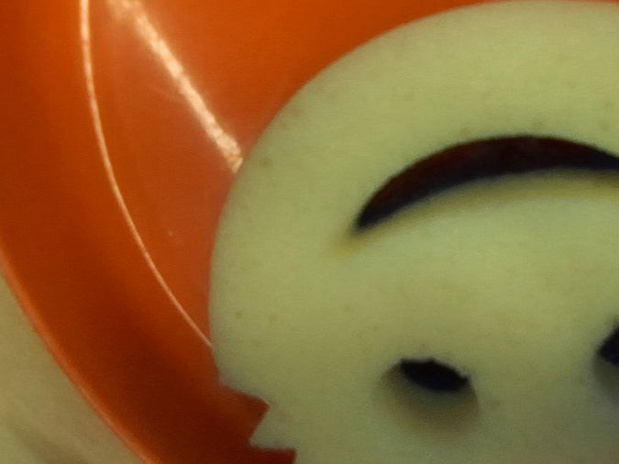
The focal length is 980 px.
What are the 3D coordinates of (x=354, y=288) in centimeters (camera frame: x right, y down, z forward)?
(0.8, 1.0, 16.1)

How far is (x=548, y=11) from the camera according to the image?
14.2cm

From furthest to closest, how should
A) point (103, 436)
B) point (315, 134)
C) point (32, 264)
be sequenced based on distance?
1. point (103, 436)
2. point (32, 264)
3. point (315, 134)

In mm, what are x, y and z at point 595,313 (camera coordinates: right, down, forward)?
(46, 13, 155)

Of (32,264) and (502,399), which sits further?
(32,264)

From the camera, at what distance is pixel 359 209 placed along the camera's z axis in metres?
0.156

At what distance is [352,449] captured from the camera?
175 mm

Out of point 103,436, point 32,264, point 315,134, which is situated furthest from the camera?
point 103,436

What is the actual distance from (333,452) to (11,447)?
0.294 feet

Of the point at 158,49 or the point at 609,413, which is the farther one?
the point at 158,49

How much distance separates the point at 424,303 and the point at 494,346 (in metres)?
0.014

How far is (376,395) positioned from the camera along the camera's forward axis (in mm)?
170

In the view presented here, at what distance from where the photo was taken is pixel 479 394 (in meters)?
0.166

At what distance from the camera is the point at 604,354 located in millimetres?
161

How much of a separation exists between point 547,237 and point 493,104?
23 mm

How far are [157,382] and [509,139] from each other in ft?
0.296

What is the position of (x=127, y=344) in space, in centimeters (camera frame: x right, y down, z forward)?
(-3.7, 2.3, 20.0)

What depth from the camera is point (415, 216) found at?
0.512ft

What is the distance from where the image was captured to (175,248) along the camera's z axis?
0.666 feet

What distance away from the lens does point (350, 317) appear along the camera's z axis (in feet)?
0.537

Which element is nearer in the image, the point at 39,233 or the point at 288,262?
the point at 288,262
